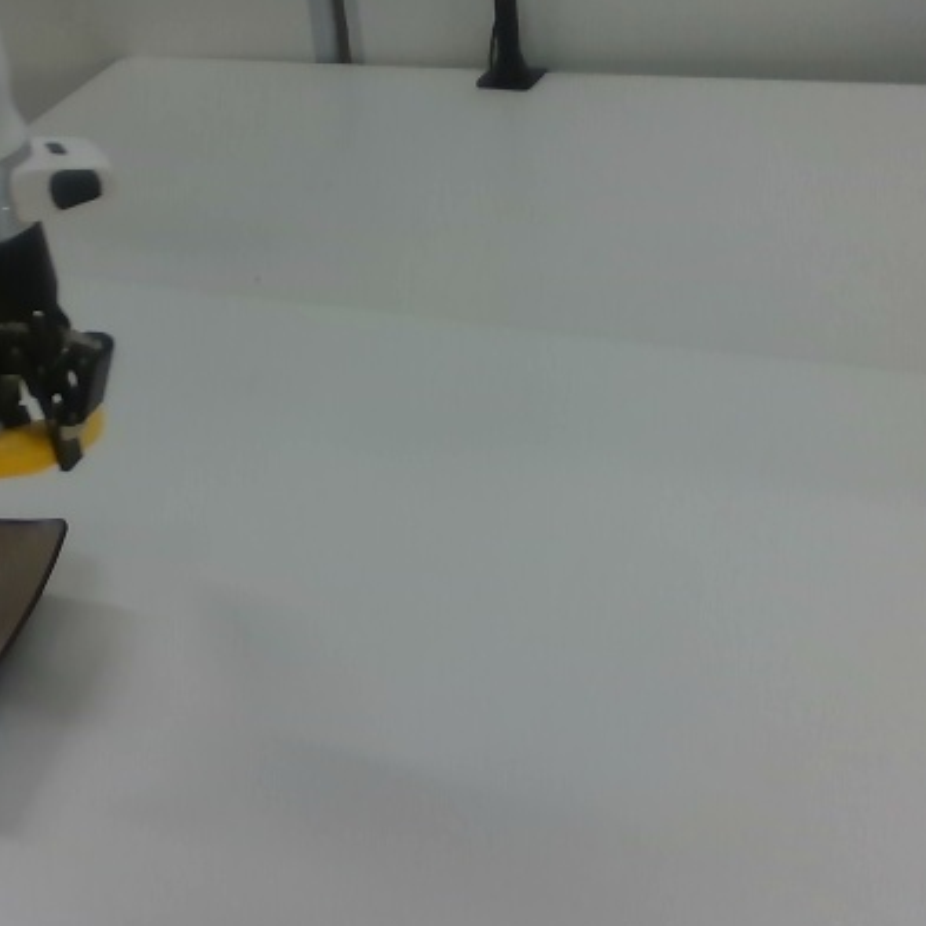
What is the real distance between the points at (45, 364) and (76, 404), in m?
0.03
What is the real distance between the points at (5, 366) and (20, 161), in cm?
14.7
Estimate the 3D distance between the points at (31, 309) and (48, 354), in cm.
3.6
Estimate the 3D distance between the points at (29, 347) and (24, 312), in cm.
3.4
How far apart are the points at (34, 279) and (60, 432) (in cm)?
11.6
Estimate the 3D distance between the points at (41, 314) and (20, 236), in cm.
5.0
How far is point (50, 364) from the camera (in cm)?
91.7
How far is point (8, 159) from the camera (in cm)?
83.9
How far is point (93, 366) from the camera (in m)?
0.90
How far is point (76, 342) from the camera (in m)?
0.90
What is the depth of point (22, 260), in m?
0.87
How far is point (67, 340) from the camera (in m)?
0.91
